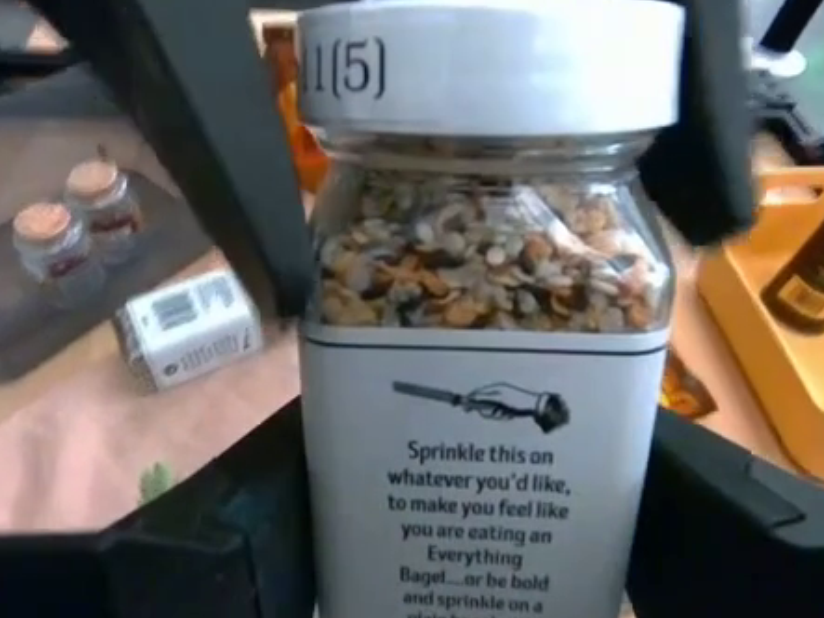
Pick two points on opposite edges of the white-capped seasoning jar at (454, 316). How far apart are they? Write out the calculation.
True size ~ 4.2 cm
Opposite edges: (305, 316), (670, 316)
Apparent size = 670 - 305 = 365 px
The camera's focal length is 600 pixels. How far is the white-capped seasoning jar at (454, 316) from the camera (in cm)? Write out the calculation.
Distance from the camera = focal length * true size / apparent size = 600 * 4.2 / 365 = 6.9 cm
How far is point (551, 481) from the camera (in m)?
0.073
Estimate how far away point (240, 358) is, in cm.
36.4
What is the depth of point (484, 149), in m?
0.062
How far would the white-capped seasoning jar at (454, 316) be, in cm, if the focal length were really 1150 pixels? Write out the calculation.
Distance from the camera = focal length * true size / apparent size = 1150 * 4.2 / 365 = 13.2 cm
